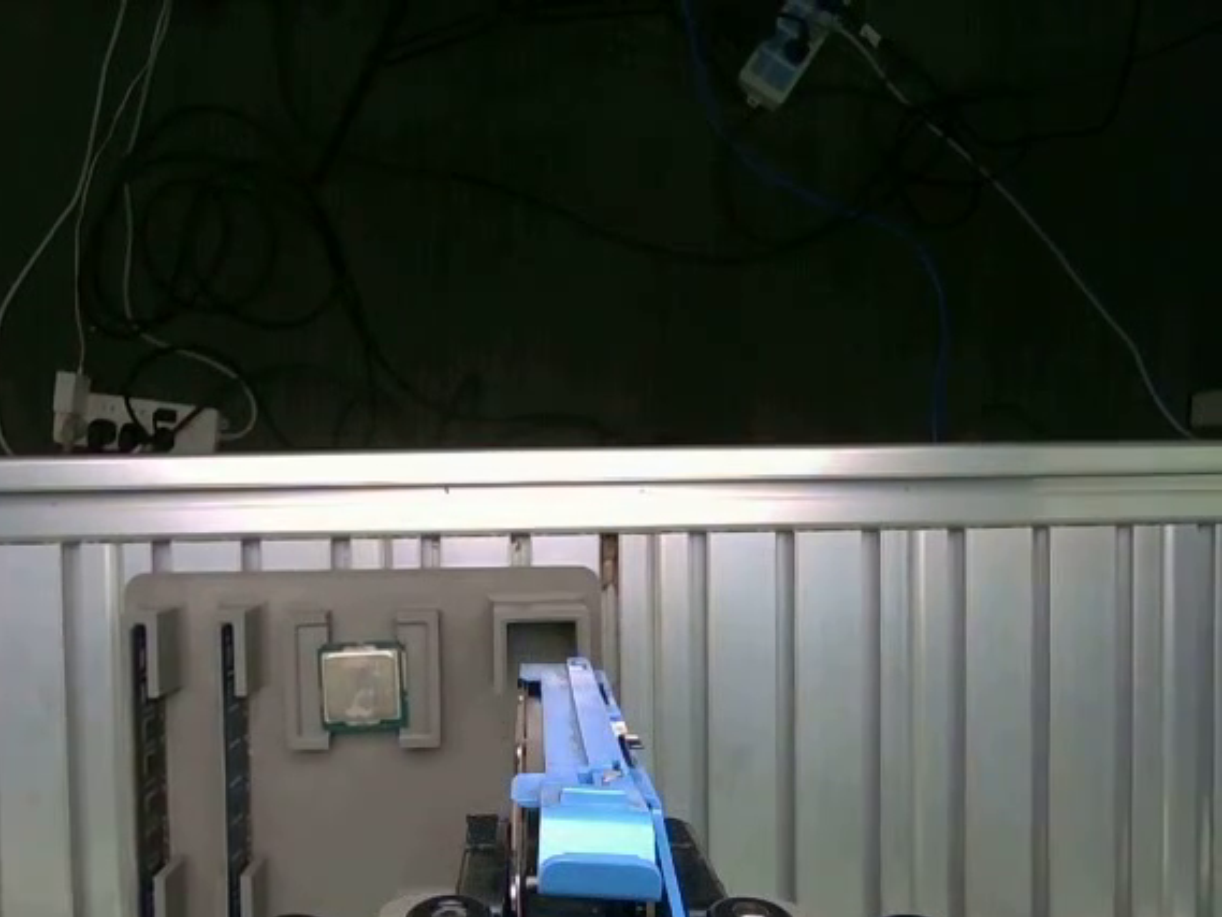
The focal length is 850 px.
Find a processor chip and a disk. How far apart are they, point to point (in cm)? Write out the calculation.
Processor chip: at (366, 686), depth: about 35.9 cm
Disk: at (591, 849), depth: about 11.7 cm
Offset in the image plane: about 8.2 cm
Depth offset = 35.9 - 11.7 = 24.2 cm
Straight-line distance = sqrt(offset in the image plane^2 + depth offset^2) = sqrt(8.2^2 + 24.2^2) = 25.6 cm
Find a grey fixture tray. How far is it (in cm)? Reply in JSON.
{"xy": [280, 817], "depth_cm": 37.0}
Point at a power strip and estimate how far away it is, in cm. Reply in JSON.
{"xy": [140, 419], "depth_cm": 119.8}
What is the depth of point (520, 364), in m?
1.217
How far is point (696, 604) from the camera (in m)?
0.385
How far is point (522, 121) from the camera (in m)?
1.205
